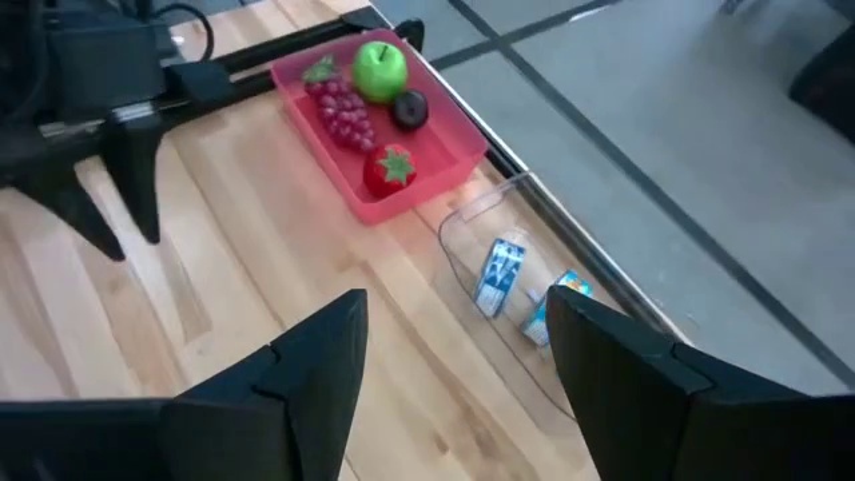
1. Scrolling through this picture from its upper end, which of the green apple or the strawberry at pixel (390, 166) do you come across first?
the green apple
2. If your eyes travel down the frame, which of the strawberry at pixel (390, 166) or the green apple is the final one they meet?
the strawberry
